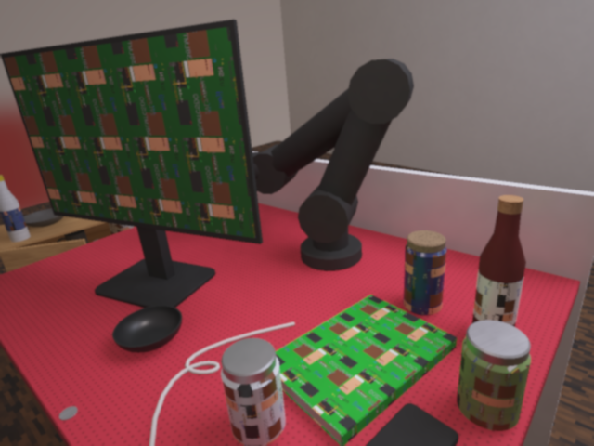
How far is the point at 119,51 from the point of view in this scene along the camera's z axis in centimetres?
65.0

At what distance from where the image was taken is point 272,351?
0.449 metres

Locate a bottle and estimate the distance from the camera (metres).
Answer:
(501, 267), 0.537 metres

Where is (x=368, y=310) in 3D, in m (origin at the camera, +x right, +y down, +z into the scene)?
(0.123, 0.152, 0.667)

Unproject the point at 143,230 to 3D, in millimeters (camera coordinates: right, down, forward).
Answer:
(-324, 17, 813)

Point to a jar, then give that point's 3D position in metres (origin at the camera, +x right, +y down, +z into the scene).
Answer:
(253,391), at (-0.048, 0.186, 0.425)

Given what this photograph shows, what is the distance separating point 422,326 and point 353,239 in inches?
12.62

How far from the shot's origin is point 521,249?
21.17 inches

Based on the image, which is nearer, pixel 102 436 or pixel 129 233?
pixel 102 436

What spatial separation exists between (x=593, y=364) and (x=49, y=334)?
72.75 inches

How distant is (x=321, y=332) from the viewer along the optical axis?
2.043 ft

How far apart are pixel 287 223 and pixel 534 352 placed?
691 mm

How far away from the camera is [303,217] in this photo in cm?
82.1

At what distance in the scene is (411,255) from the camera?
25.18 inches

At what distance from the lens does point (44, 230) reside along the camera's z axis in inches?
56.81

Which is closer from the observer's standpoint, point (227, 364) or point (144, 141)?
point (227, 364)

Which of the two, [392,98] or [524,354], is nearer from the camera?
[524,354]

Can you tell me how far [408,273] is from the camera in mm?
658

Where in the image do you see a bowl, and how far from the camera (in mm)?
[148, 328], 692 mm

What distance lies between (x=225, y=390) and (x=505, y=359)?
31.1cm
